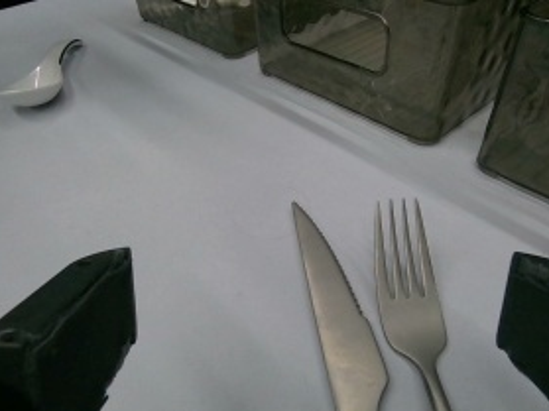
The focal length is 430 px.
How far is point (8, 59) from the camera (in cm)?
37.8
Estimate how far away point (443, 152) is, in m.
0.232
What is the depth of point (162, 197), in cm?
23.0
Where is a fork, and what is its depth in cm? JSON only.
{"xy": [408, 299], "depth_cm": 17.0}
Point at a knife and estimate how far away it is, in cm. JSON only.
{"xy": [355, 368], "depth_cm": 15.3}
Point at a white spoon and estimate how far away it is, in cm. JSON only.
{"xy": [34, 89], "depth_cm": 30.9}
